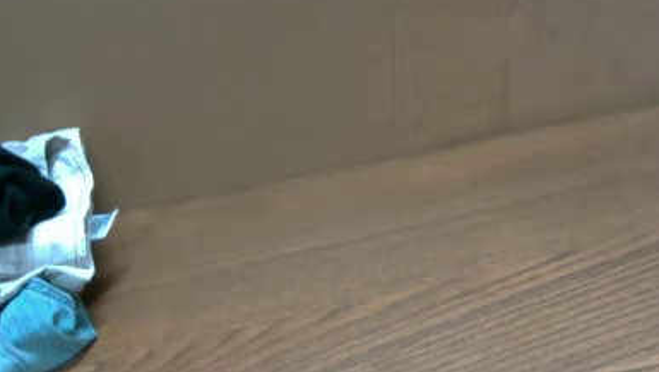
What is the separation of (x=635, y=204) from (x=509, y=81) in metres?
0.220

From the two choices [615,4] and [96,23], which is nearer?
[96,23]

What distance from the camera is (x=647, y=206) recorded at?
48.7 cm

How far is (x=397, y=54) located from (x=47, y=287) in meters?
0.406

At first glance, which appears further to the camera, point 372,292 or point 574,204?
point 574,204

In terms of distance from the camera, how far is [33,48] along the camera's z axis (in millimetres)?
510

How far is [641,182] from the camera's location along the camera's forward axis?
0.528 meters

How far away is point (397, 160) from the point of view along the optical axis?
2.111 ft

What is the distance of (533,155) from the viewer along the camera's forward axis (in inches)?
24.20

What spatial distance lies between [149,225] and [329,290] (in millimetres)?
231

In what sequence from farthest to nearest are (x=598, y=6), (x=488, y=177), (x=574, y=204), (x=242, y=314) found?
(x=598, y=6), (x=488, y=177), (x=574, y=204), (x=242, y=314)

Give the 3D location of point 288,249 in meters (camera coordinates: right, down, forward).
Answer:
(-0.036, 0.056, 0.489)

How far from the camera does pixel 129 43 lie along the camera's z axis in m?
0.529

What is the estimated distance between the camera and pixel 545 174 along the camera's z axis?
56.7cm

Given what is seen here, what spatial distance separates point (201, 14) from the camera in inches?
20.98

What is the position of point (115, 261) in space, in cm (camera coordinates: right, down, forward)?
(-19.6, 6.9, 50.5)

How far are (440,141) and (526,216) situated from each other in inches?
7.38

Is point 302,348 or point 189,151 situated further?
point 189,151

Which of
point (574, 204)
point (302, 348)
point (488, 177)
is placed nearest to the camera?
point (302, 348)

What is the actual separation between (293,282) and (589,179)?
0.314 m

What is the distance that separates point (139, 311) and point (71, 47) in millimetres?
256

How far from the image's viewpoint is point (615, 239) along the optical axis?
1.458 feet

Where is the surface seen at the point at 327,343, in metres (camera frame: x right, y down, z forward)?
(-0.001, 0.107, 0.370)
